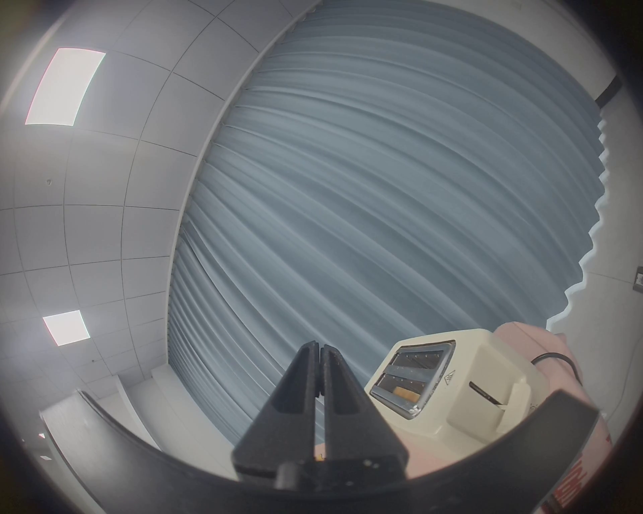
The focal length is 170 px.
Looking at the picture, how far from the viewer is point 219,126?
127.2cm

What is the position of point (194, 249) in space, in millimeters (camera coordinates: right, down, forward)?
(-1254, -77, 1480)

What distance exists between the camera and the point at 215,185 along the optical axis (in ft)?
4.249

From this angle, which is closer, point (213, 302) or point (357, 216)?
point (357, 216)

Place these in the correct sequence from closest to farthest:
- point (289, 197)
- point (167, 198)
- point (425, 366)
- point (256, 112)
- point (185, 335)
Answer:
point (425, 366) → point (289, 197) → point (256, 112) → point (167, 198) → point (185, 335)

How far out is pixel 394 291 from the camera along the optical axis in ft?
2.524

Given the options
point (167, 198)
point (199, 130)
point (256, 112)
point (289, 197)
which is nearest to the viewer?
point (289, 197)

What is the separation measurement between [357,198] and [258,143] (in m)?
0.851

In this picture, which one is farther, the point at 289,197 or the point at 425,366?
the point at 289,197

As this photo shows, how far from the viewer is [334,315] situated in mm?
898

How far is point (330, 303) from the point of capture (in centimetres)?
90.5

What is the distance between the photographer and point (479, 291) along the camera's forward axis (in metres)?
0.619

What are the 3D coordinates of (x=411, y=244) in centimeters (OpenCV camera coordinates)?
(40.4, -5.7, 73.4)

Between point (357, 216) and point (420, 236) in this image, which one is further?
point (357, 216)

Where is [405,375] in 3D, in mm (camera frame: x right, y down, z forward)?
(107, 151, 182)

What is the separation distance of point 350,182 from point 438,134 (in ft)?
1.635

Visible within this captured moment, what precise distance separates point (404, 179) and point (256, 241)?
36.77 inches

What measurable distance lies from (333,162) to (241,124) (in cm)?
95.8

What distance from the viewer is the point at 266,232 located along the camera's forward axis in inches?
41.67

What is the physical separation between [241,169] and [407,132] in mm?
1115

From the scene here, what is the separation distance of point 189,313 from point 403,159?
2423 millimetres

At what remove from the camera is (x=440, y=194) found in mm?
656

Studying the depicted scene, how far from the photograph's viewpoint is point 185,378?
2200 mm
